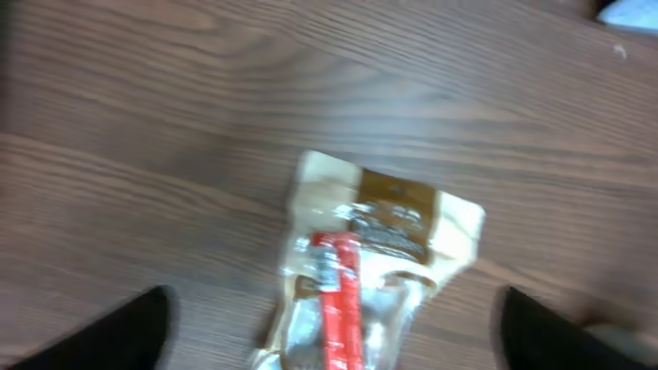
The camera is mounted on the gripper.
Could you estimate how far pixel (346, 70) is from the camera? 0.254 m
Pixel (285, 282) from pixel (409, 35), distance? 0.218 m
Pixel (346, 70) and pixel (397, 116): distance? 0.053 m
What distance is there between pixel (37, 346) and pixel (182, 272)? 0.135 m
Say the depth of pixel (37, 346). 0.272 m
